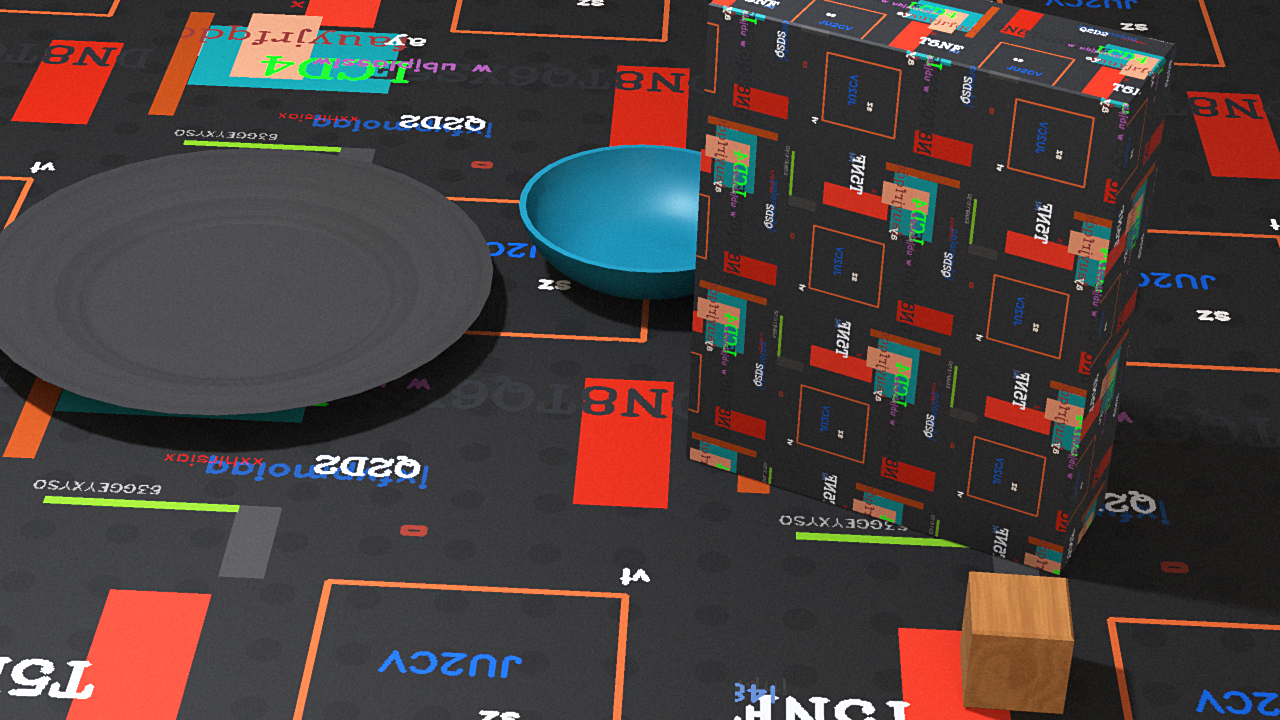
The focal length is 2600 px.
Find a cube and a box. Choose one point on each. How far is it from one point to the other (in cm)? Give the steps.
Cube: pixel (1016, 642), depth ≈ 92.4 cm
Box: pixel (923, 259), depth ≈ 96.8 cm
Gap in the image plane ≈ 14.1 cm
Depth gap = 96.8 - 92.4 = 4.4 cm
Distance = sqrt(gap in the image plane^2 + depth gap^2) = sqrt(14.1^2 + 4.4^2) = 14.8 cm
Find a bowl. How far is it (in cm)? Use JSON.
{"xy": [619, 219], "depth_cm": 122.0}
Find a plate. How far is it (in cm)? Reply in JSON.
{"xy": [238, 281], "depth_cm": 116.7}
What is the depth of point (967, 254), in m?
0.96
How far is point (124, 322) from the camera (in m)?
1.14
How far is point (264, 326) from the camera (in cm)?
113.6
